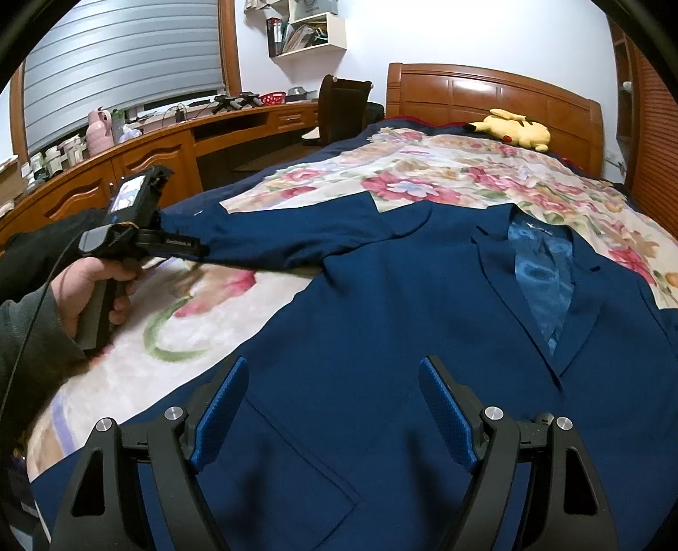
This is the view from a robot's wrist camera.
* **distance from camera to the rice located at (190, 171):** No rice in this image.
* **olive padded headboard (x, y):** Not in view.
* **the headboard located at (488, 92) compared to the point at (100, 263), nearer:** The point at (100, 263).
